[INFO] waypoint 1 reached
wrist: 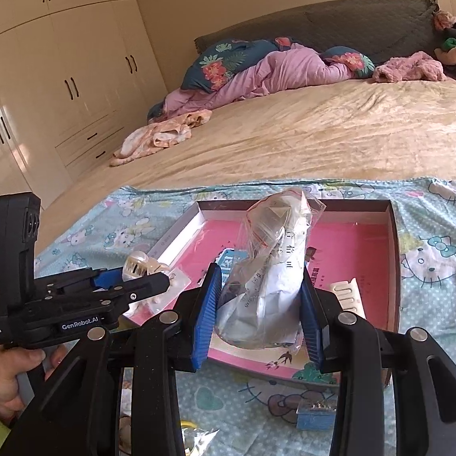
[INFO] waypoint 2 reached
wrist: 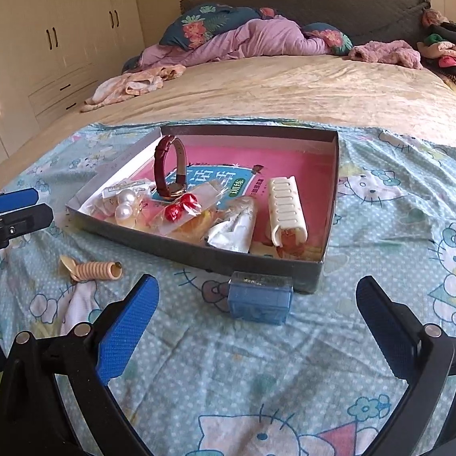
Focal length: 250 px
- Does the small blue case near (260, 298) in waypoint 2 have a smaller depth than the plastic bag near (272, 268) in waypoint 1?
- nope
